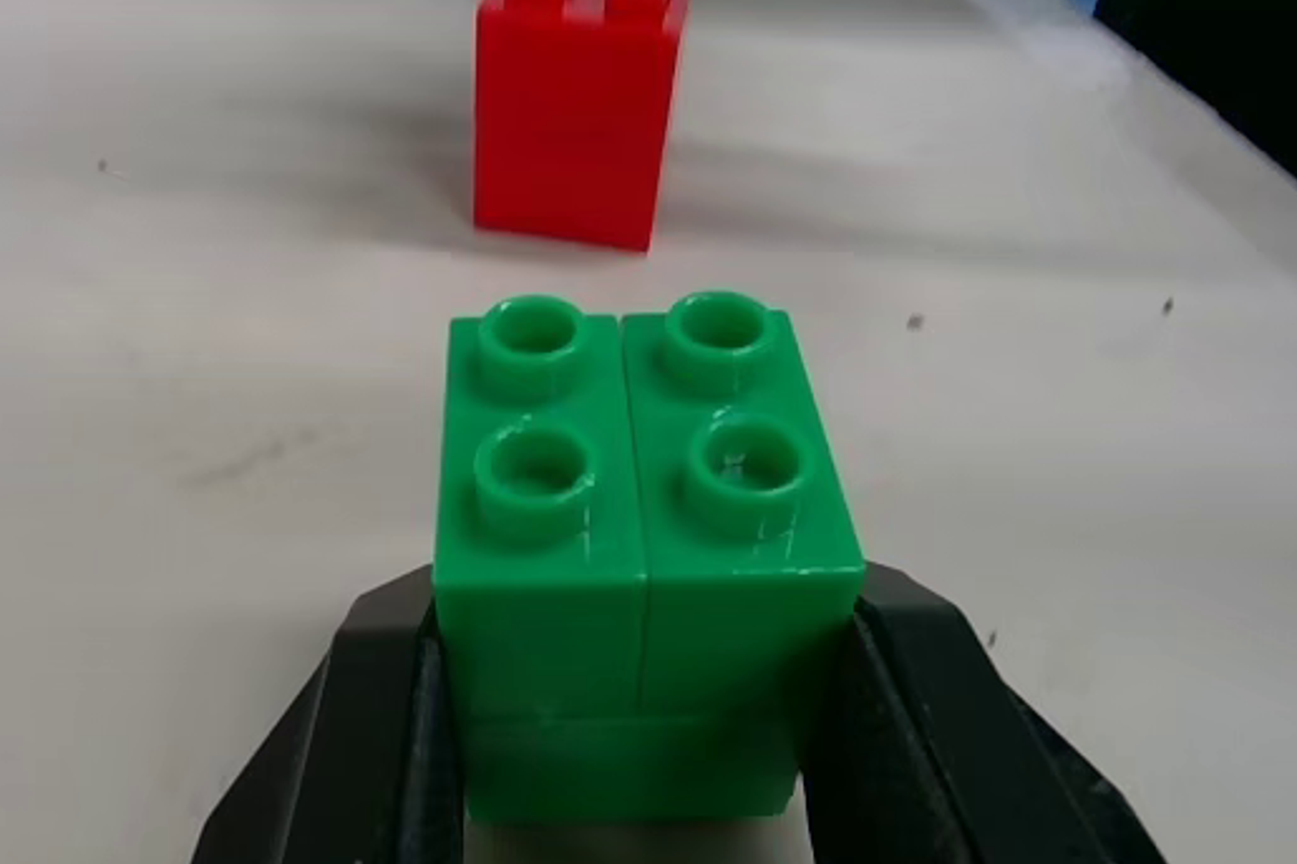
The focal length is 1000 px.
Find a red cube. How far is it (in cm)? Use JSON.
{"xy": [577, 36], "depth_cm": 15.6}
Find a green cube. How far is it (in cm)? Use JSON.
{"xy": [540, 532], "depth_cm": 7.6}
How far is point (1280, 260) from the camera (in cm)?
18.9
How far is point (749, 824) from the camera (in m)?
0.091
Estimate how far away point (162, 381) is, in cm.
14.1
